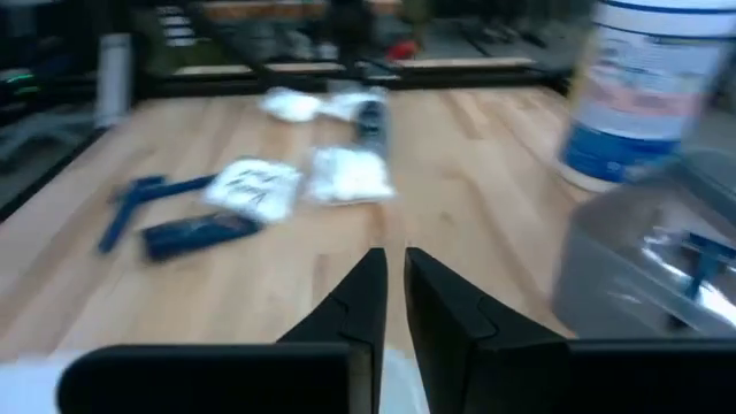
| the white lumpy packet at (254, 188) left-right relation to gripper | left |
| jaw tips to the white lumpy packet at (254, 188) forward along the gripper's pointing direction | 26.2 centimetres |
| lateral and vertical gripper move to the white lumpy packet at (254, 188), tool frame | left 12.2 centimetres; down 6.1 centimetres |
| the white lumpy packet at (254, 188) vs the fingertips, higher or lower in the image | higher |
